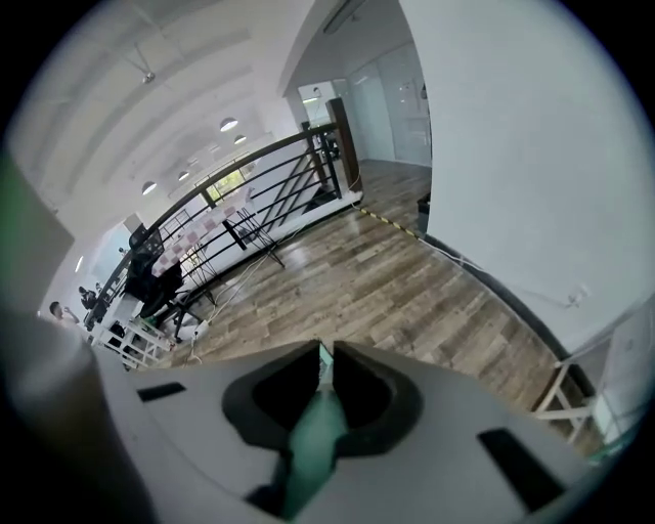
From the viewpoint of this photo, pixel 278,269 is 150 cm away.
The distance from pixel 278,269 to pixel 273,181 is 129 cm.
The image puts pixel 273,181 at a depth of 191 cm.
The estimated depth of pixel 238,298 from the camera is 139 cm.
From the lens, pixel 216,245 is about 168 cm away.
From the viewpoint of this photo, pixel 276,162 is 200 cm away.
Looking through the camera, pixel 351,212 is about 188 cm away.
